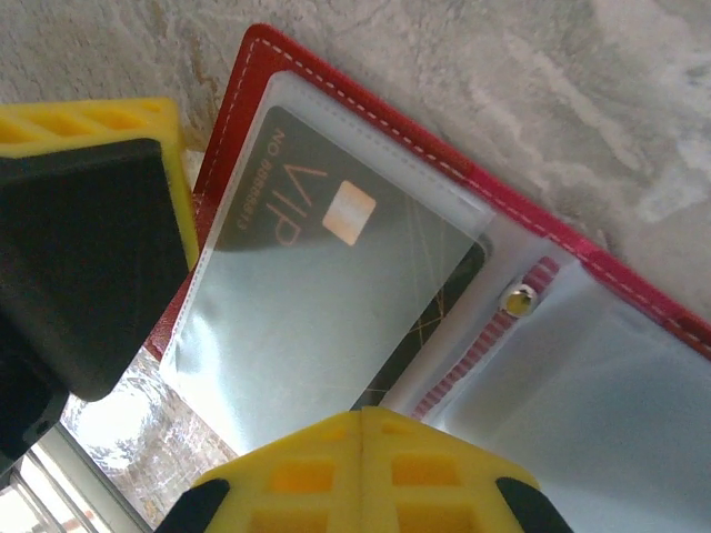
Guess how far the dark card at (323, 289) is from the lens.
10.3 cm
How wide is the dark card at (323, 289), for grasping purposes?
5.9 cm
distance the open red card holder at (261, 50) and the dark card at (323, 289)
5.7 cm
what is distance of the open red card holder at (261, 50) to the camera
9.9 cm
